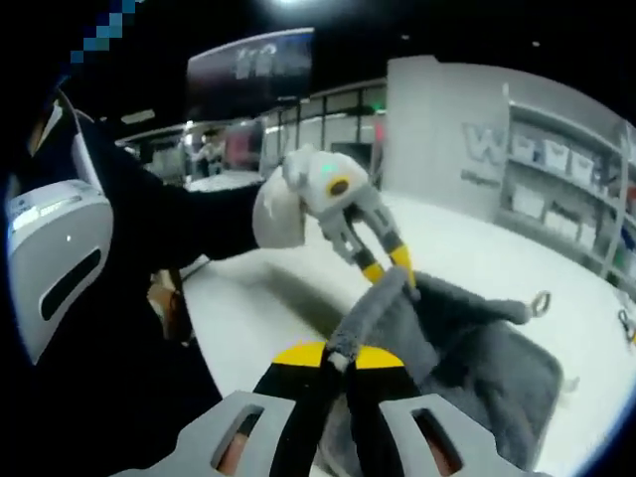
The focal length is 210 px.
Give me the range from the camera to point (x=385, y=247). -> I'd estimate 23.5 cm.
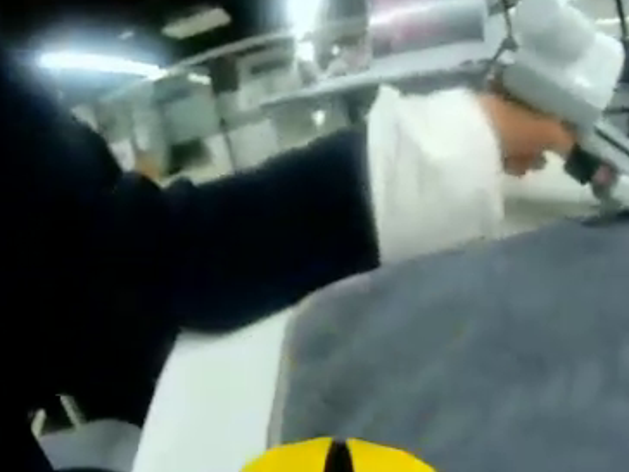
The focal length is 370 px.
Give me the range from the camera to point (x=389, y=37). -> I'd estimate 58.2 cm.
